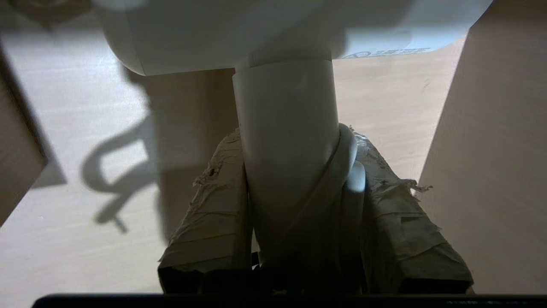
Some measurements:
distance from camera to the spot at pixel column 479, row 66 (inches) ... 6.9
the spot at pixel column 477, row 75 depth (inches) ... 6.9
